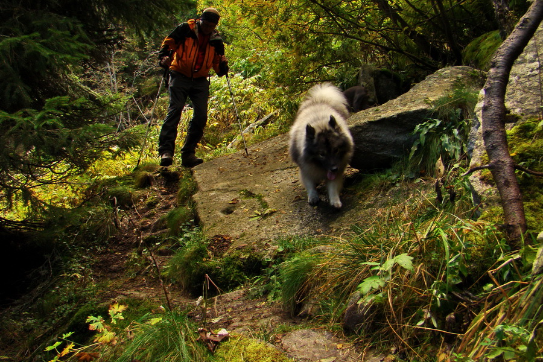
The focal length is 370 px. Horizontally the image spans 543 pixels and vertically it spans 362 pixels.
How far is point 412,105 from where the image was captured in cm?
446

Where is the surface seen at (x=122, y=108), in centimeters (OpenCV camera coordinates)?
(-195, -95, 487)

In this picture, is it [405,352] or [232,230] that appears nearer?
[405,352]

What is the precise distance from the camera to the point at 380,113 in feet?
15.0

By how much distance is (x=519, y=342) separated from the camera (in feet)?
4.82

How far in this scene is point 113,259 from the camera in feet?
16.2

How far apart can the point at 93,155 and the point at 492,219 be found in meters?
4.06

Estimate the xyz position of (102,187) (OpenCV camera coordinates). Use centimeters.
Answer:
(-303, 11, 666)

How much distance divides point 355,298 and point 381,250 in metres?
0.35

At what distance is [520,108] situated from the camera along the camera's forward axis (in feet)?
8.41

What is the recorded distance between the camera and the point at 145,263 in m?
4.66

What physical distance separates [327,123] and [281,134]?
387cm

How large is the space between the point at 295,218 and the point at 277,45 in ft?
12.6

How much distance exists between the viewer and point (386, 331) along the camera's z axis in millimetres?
2131

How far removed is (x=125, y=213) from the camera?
17.8 feet

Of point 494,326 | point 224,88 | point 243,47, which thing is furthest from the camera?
point 243,47

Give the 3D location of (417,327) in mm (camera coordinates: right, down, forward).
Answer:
(774, 780, 1971)

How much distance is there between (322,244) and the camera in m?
3.33

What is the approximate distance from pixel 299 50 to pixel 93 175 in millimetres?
4600

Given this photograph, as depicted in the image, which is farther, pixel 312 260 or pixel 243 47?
pixel 243 47

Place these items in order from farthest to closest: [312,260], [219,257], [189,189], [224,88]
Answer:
[224,88] → [189,189] → [219,257] → [312,260]

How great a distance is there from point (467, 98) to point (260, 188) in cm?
287

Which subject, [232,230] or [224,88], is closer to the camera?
[232,230]
